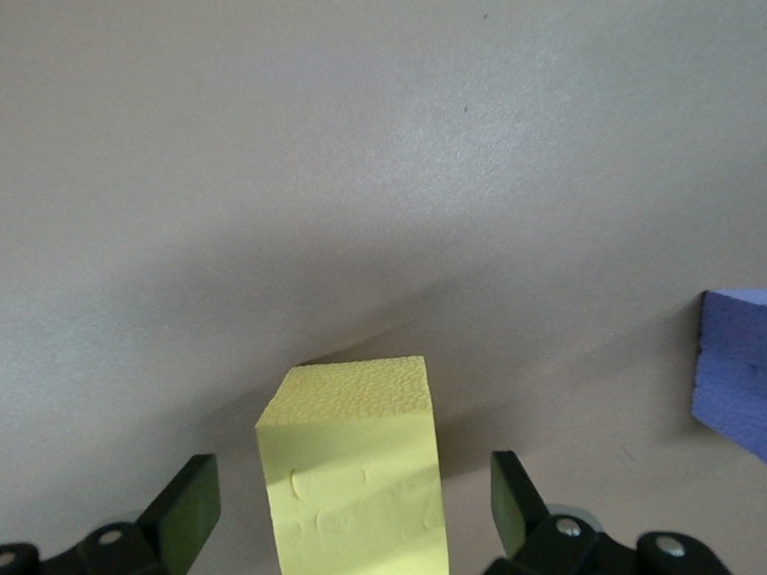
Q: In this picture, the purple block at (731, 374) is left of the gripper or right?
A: Right.
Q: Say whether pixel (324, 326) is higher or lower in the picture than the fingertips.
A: Higher.
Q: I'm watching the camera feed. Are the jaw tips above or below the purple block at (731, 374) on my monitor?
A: Below.
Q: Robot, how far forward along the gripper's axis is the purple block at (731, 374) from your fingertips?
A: 0.8 inches.
